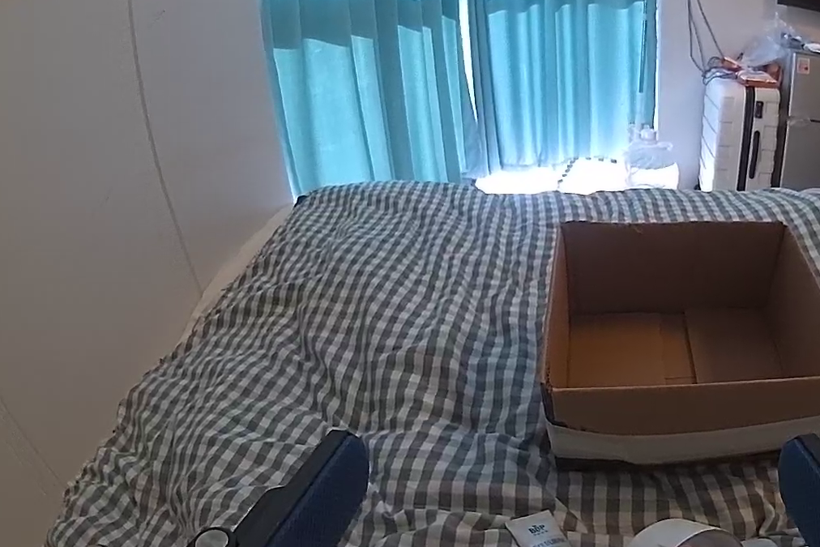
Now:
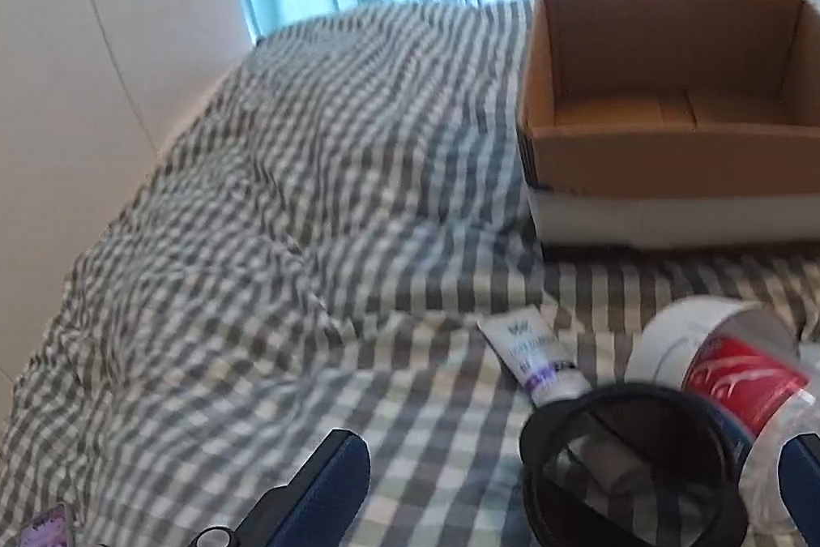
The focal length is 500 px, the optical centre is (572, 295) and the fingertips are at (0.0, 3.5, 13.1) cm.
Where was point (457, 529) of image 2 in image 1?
out of view
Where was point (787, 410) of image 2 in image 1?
out of view
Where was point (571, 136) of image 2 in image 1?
[581, 392]
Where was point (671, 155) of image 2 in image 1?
[659, 407]
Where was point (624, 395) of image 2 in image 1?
out of view
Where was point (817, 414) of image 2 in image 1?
out of view
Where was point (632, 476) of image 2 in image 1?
out of view
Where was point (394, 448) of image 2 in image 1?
out of view
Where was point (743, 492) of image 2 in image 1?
out of view
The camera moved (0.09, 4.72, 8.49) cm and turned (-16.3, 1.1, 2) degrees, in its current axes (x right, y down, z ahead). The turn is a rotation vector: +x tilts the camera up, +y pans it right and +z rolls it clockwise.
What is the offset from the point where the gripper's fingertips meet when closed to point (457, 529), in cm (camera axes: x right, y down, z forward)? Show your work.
Same point in image 1: out of view, so can't triangulate
Depth ≈ 14.0 cm
Right of the camera ≈ -3.6 cm
Down from the camera ≈ 7.3 cm
Offset = (right, down, depth) - fingertips = (-3.6, 7.3, 14.0) - (0.0, 3.5, 13.1) = (-3.6, 3.8, 0.9) cm
Between the fingers? no
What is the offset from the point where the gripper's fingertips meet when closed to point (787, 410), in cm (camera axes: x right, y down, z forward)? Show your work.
Same point in image 1: out of view, so can't triangulate
Depth ≈ 15.5 cm
Right of the camera ≈ 7.3 cm
Down from the camera ≈ 3.9 cm
Offset = (right, down, depth) - fingertips = (7.3, 3.9, 15.5) - (0.0, 3.5, 13.1) = (7.3, 0.4, 2.4) cm
Between the fingers? no
